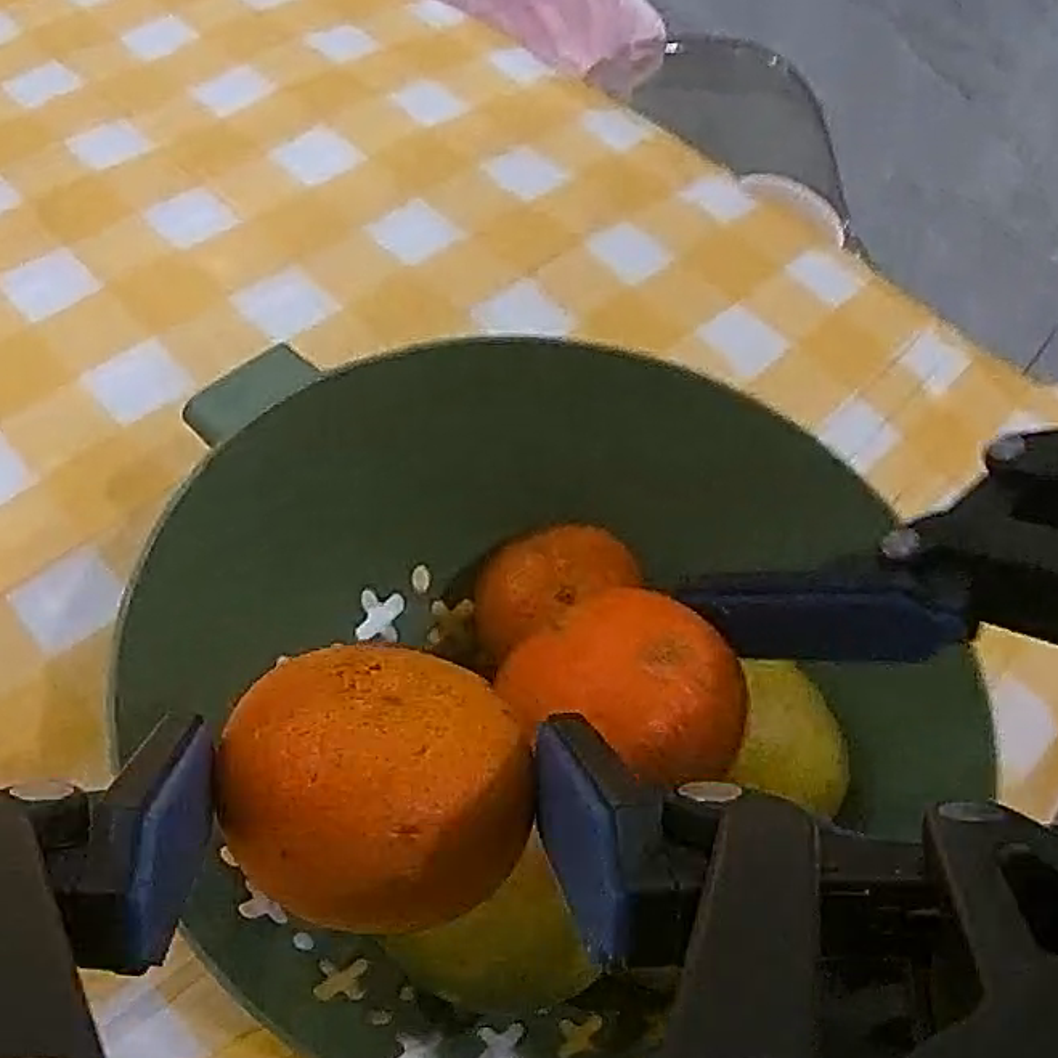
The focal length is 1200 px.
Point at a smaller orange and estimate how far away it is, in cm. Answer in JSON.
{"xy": [538, 578], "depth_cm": 30.9}
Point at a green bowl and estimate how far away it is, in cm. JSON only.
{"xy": [360, 477], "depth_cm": 30.5}
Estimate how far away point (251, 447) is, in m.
0.276
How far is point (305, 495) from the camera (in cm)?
29.7
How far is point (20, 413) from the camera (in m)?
0.372
